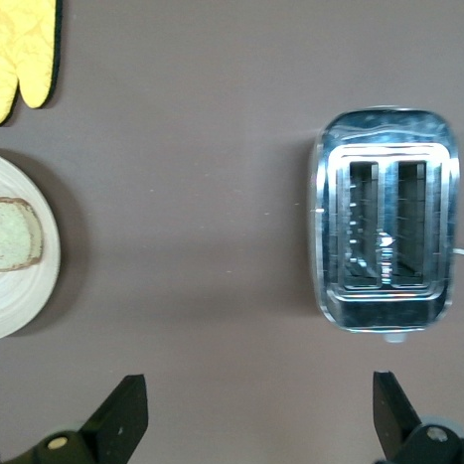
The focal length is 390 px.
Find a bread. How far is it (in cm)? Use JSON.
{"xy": [3, 231], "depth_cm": 55.9}
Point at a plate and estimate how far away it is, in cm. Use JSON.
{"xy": [3, 300], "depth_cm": 59.8}
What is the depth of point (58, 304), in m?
0.619
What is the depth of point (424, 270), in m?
0.431
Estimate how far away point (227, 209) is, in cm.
59.5
